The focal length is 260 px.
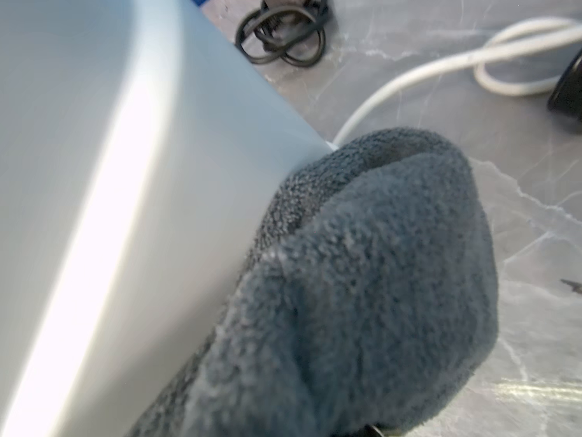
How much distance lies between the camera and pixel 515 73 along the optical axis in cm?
17.9

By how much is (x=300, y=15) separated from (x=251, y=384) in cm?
28.7

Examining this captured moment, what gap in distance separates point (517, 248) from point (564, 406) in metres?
0.082

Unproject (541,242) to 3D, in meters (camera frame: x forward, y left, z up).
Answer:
(0.163, -0.155, -0.013)

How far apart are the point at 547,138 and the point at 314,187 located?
7.58 inches

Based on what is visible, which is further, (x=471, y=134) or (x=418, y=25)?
(x=418, y=25)

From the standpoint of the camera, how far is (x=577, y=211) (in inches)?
6.21

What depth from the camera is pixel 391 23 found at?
22.9 centimetres

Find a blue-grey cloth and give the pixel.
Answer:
(367, 284)

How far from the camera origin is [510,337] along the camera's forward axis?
16.5cm

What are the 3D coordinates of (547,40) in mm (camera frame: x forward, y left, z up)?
(134, -132, 85)

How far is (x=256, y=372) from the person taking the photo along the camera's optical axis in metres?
0.064

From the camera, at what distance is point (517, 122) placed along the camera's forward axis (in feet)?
0.579

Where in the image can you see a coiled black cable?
(286,30)

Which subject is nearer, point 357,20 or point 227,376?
point 227,376

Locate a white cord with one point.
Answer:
(447, 66)

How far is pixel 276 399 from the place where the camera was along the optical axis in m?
0.063

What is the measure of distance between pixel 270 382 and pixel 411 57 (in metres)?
0.246

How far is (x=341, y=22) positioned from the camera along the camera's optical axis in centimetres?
25.2

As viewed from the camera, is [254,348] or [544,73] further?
[544,73]
